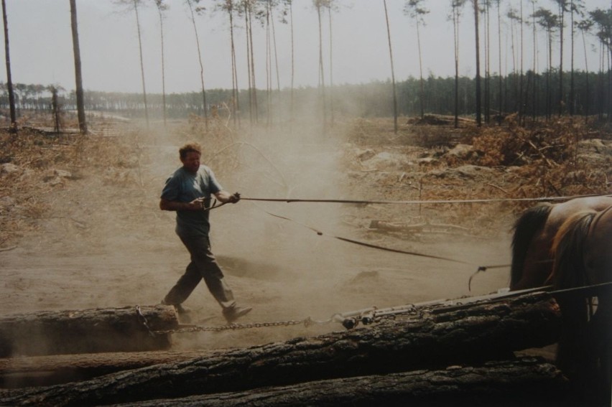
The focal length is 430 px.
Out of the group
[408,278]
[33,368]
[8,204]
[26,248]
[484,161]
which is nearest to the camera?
[33,368]

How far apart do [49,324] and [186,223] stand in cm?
158

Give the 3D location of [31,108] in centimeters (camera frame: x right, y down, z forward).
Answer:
(-2215, -770, 3469)

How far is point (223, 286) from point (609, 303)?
359 centimetres

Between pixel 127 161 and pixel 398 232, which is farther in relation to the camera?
pixel 127 161

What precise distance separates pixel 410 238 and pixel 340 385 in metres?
6.16

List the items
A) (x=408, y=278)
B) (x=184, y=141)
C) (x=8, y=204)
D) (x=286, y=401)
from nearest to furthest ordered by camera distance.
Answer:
(x=286, y=401), (x=408, y=278), (x=8, y=204), (x=184, y=141)

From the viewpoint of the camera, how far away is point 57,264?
23.9 feet

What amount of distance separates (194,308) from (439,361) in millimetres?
3535

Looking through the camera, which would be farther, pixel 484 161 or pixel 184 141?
pixel 184 141

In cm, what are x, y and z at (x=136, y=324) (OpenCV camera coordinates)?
(-153, 109, 388)

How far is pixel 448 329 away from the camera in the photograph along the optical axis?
2.90 metres

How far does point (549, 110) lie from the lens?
41.8 m

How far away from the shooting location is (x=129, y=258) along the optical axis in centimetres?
767

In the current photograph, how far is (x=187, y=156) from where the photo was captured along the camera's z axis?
4.76 meters

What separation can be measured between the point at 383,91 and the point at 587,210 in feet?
189

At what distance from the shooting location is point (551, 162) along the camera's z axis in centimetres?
1167

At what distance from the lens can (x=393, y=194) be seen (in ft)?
39.6

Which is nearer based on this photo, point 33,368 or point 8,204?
point 33,368

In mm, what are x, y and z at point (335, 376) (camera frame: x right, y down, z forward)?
(195, 1132, 2814)

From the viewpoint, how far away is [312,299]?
5680 millimetres

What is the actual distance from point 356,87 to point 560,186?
53170mm

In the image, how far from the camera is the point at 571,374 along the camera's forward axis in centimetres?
311
